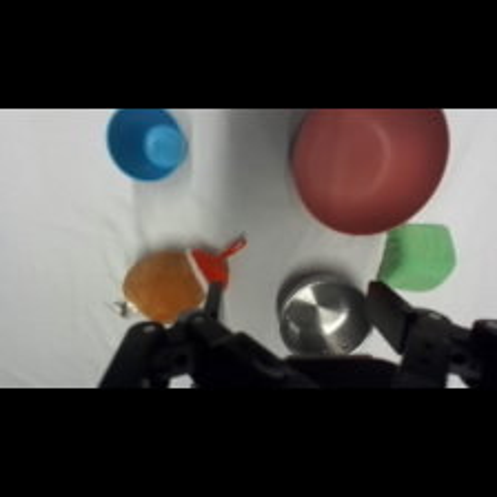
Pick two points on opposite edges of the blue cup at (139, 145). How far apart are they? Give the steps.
Physical size ≈ 9.7 cm
Edges: (107, 145), (185, 145)
Apparent size = 185 - 107 = 78 px
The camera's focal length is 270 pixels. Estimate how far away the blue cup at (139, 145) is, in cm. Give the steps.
Distance = focal length × physical size / apparent size = 270 × 9.7 / 78 = 33.6 cm
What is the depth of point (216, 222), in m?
0.386
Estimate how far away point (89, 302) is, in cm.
42.2
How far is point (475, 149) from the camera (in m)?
0.363
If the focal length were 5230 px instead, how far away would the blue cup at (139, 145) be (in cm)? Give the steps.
Distance = focal length × physical size / apparent size = 5230 × 9.7 / 78 = 650.4 cm
